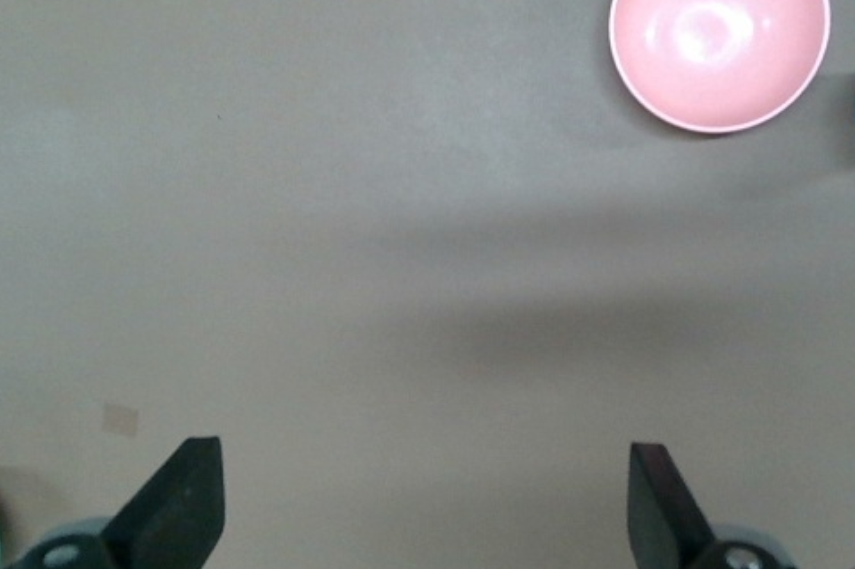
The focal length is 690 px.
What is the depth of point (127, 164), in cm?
53.8
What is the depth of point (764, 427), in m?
0.505
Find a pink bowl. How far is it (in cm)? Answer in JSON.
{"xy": [720, 6], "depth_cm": 46.8}
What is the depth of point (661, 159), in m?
0.496
